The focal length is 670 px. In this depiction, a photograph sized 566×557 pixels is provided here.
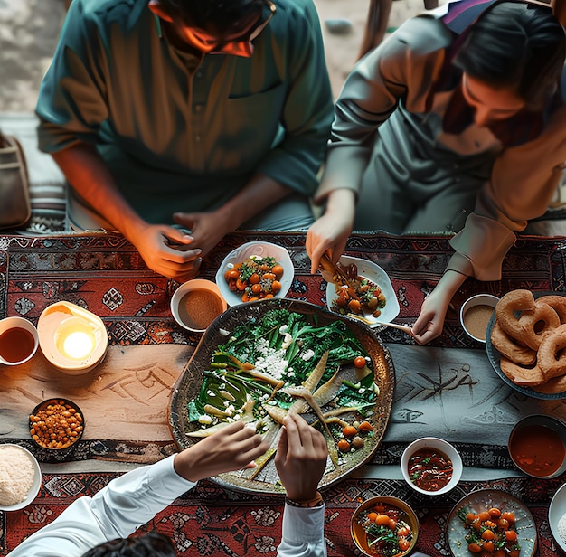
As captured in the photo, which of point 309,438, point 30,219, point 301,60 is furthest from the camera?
point 30,219

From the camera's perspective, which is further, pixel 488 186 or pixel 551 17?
pixel 488 186

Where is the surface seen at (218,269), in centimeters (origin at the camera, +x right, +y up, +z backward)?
(-26, 4, -270)

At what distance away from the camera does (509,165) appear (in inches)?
91.7

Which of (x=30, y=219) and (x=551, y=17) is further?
(x=30, y=219)

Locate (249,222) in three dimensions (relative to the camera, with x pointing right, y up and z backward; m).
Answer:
(-0.14, 0.23, -2.80)

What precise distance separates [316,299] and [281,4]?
111 centimetres

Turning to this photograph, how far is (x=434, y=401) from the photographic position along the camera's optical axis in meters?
2.57

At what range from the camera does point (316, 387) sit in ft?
8.20

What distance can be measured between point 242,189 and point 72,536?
1.40m

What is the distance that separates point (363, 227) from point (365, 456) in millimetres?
940

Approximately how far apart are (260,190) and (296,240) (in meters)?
0.26

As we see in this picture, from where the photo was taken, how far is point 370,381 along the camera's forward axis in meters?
2.53

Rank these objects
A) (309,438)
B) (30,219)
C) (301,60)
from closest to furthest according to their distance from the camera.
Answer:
1. (309,438)
2. (301,60)
3. (30,219)

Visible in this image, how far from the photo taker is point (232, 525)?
237 centimetres

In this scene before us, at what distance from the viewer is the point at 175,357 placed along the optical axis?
102 inches

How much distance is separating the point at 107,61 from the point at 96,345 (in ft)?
3.35

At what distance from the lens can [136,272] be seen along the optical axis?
270 centimetres

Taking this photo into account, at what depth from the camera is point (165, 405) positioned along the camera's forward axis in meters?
2.52

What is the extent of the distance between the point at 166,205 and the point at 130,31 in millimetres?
772

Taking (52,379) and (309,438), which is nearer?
(309,438)

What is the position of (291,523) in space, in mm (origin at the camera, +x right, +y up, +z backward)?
(25, -705, -1941)

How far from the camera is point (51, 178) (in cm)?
286
